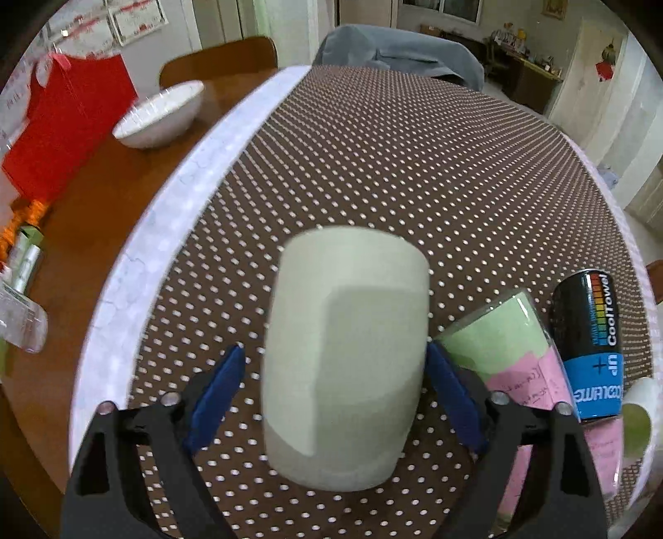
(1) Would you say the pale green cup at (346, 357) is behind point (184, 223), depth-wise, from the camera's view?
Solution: No
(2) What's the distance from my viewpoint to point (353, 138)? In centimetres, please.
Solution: Around 24.6 cm
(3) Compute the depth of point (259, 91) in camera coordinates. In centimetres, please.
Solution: Around 33.2 cm
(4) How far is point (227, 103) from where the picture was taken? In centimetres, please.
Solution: Around 31.8 cm
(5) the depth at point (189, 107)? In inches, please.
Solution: Around 10.1 in
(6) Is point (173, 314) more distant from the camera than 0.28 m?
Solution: No
